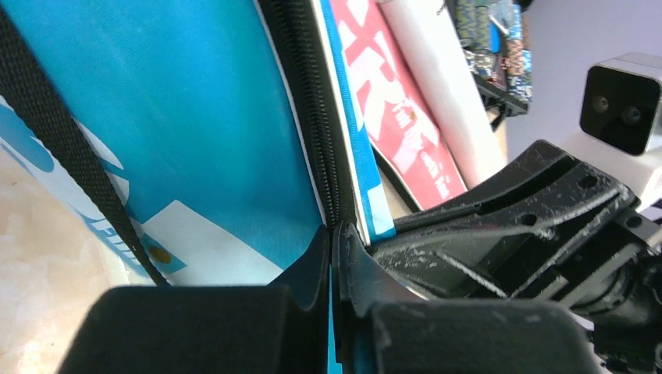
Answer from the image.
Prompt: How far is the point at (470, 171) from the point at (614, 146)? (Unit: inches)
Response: Roughly 13.5 inches in a straight line.

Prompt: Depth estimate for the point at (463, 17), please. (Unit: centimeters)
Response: Maybe 47.9 centimeters.

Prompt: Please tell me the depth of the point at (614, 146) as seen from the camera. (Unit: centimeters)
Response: Its depth is about 18.0 centimeters.

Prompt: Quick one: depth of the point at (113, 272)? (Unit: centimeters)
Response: Around 21.8 centimeters.

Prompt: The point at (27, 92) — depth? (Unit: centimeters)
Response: The depth is 11.3 centimeters.

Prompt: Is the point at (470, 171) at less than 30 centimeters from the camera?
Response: No

